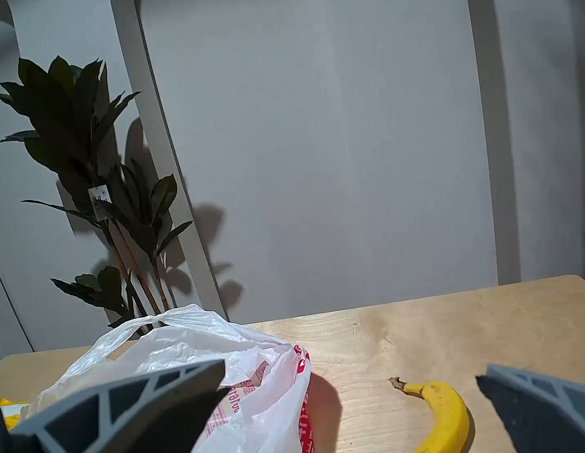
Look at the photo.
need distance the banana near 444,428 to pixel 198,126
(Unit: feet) 5
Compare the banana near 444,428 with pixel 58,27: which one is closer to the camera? banana near 444,428
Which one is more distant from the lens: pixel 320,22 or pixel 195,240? pixel 195,240
